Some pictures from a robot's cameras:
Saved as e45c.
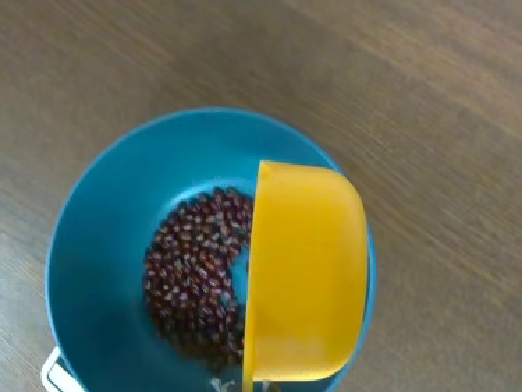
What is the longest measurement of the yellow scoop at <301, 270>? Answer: 4.9 cm
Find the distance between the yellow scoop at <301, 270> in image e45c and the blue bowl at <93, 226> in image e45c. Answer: 19.5 cm
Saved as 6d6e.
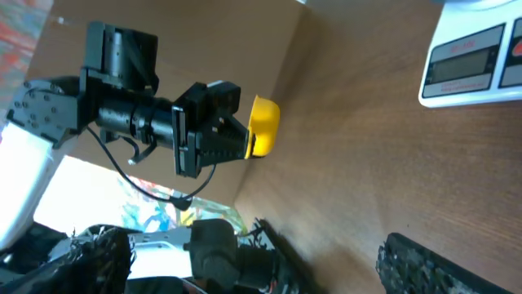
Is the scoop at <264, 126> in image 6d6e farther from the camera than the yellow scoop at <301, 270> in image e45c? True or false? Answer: true
